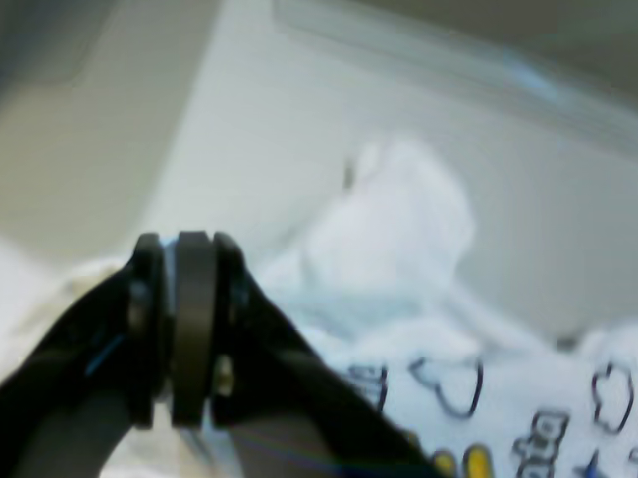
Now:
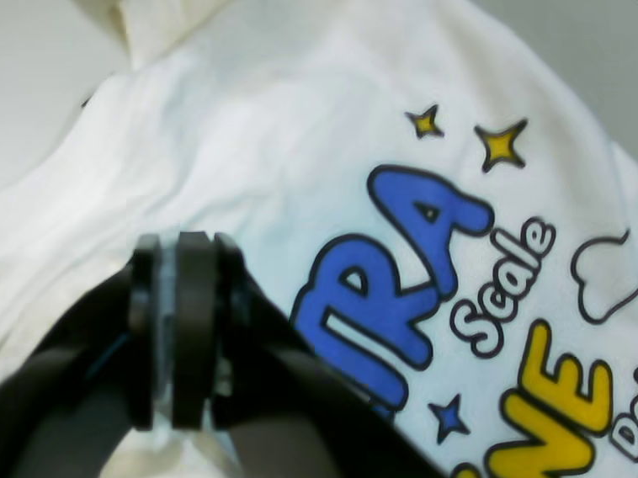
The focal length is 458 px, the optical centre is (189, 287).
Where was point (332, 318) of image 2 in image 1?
hidden
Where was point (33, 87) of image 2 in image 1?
out of view
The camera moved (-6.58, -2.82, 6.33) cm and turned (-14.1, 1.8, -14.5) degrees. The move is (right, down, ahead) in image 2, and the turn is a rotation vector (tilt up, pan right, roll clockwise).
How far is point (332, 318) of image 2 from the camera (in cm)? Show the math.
Match in image 1: hidden, so can't triangulate
Estimated depth ≈ 22.5 cm
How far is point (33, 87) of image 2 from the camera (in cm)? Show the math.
Match in image 1: out of view, so can't triangulate
Estimated depth ≈ 21.8 cm
